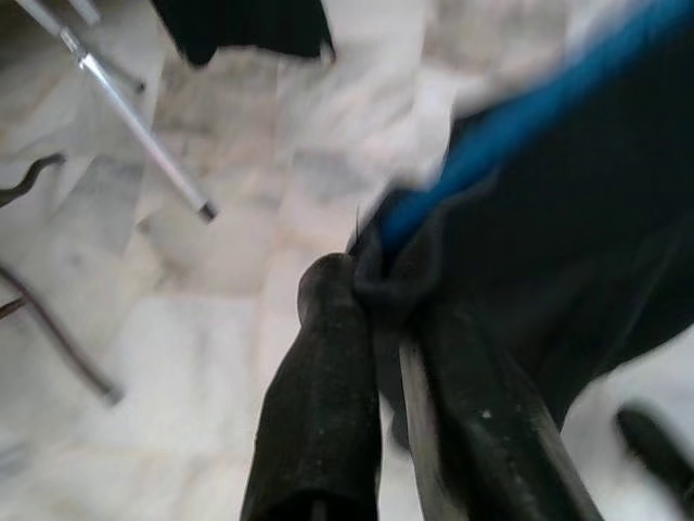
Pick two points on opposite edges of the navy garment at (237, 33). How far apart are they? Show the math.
True span ≈ 30.6 cm
Edges: (170, 33), (330, 33)
Span in pixels = 330 − 170 = 160 px
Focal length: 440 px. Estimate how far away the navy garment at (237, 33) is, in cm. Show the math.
Depth = focal length × true span / span in pixels = 440 × 30.6 / 160 = 84.2 cm
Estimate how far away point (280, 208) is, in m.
0.900
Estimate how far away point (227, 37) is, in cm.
88.0
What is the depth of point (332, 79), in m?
1.007
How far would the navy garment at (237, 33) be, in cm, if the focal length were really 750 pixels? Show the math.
Depth = focal length × true span / span in pixels = 750 × 30.6 / 160 = 143.4 cm
